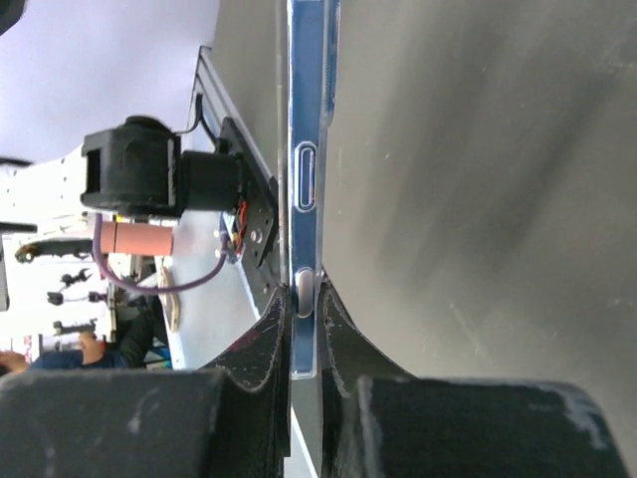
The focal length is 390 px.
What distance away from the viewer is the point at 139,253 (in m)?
0.781

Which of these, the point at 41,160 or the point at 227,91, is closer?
the point at 227,91

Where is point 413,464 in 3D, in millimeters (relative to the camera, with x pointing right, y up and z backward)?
(7, -17, -30)

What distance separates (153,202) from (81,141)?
40.3 centimetres

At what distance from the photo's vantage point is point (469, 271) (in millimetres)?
180

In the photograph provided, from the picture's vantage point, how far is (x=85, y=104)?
1.948 feet

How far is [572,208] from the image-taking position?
0.140 meters

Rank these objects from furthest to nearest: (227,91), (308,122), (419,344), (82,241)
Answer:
(82,241) → (227,91) → (419,344) → (308,122)

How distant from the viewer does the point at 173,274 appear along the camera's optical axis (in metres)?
0.802

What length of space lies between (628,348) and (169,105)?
0.683 meters

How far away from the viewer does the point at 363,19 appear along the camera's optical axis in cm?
24.6

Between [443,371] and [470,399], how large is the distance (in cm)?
17.5

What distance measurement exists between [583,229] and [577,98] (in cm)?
4.7

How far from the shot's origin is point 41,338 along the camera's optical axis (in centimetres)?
316.2

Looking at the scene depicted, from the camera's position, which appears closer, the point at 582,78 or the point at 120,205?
the point at 582,78

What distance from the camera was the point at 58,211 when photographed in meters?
0.392

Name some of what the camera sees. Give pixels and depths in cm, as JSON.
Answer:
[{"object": "phone", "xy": [303, 149], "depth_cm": 10.3}]

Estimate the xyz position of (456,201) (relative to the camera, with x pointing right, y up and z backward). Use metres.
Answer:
(0.066, 0.019, -0.185)
